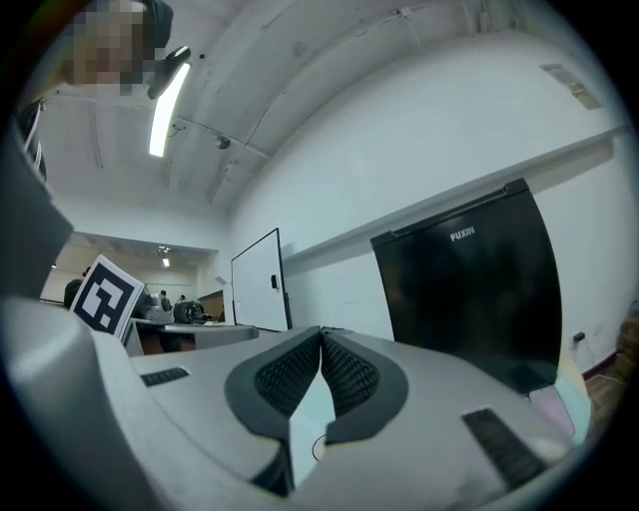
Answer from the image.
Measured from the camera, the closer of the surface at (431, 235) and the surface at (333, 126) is the surface at (431, 235).
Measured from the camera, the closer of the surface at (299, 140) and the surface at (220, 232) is the surface at (299, 140).
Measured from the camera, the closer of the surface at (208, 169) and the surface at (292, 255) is the surface at (292, 255).
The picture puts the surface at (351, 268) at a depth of 112 cm.
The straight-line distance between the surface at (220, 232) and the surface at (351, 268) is 273 cm.
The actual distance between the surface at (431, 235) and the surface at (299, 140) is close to 183 cm.
